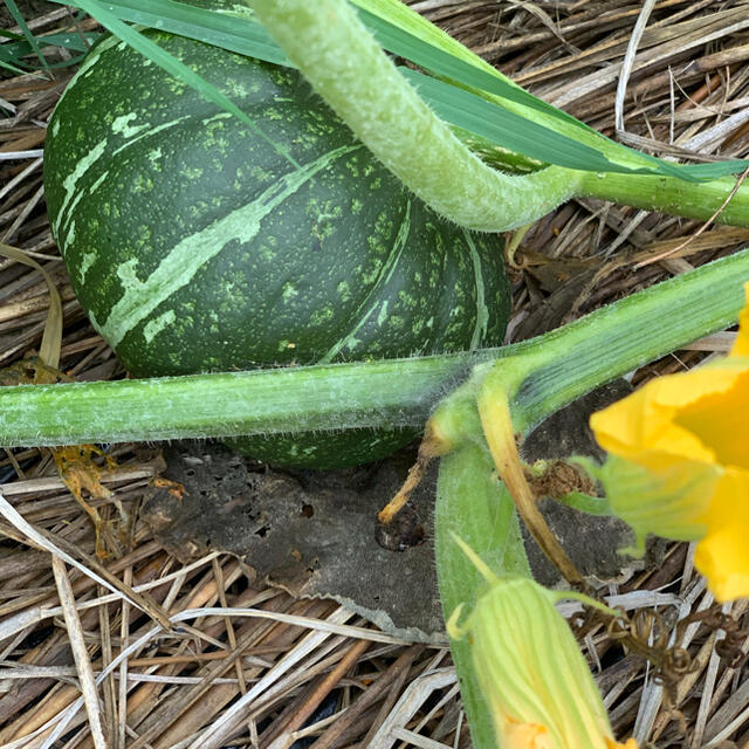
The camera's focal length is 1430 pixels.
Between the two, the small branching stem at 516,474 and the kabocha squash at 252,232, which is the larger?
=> The kabocha squash.
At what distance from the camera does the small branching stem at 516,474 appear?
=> 40.1 centimetres.
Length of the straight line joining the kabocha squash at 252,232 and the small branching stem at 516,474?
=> 12.2 centimetres.
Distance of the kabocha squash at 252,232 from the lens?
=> 45.7 centimetres.
